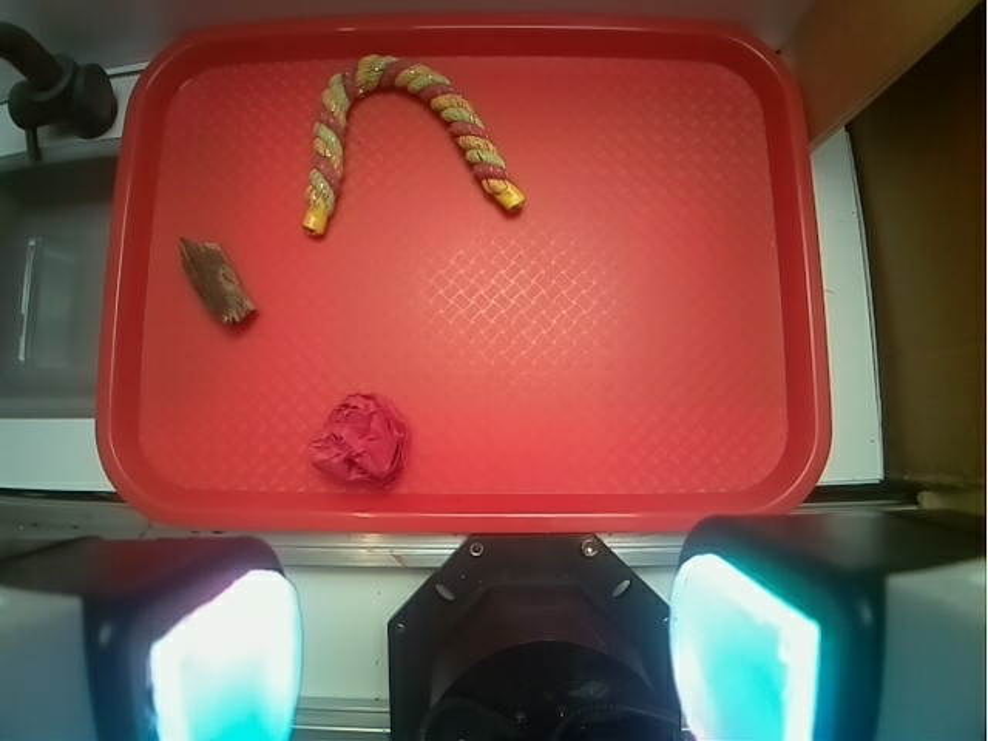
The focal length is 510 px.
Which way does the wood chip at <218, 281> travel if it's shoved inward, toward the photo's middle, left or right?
right
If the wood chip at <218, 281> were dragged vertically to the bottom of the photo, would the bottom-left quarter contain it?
yes
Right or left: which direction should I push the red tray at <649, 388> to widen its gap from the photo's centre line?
right
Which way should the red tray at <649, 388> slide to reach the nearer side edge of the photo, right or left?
right
